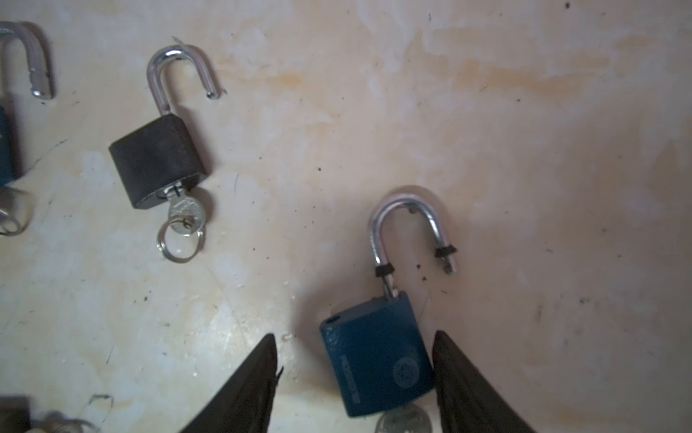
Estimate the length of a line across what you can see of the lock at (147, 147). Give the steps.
Real size ≈ 3.5 cm
Edges: (112, 143), (197, 153)
Size in pixels = √((197 - 112)² + (153 - 143)²) = 86 px
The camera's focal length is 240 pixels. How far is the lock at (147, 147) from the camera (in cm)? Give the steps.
Depth = focal length · real size / size in pixels = 240 · 3.5 / 86 = 9.8 cm
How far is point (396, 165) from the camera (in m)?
0.105
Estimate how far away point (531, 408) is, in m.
0.100
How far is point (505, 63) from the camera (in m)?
0.102
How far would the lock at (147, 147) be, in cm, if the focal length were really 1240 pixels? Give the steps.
Depth = focal length · real size / size in pixels = 1240 · 3.5 / 86 = 50.5 cm
